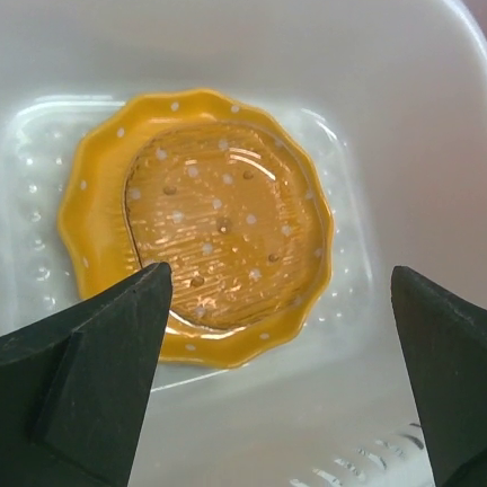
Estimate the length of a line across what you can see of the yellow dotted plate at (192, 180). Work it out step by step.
Physical span ≈ 19.2 cm
Edges: (86, 136), (308, 310)
Span in pixels = √((308 - 86)² + (310 - 136)²) = 282 px
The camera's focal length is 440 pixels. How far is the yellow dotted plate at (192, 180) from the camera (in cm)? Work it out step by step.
Distance from the camera = focal length · physical span / span in pixels = 440 · 19.2 / 282 = 30.0 cm
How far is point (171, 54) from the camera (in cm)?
29.8
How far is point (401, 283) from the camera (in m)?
0.136
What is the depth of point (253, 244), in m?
0.330
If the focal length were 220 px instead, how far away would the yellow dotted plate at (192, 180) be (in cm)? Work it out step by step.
Distance from the camera = focal length · physical span / span in pixels = 220 · 19.2 / 282 = 15.0 cm
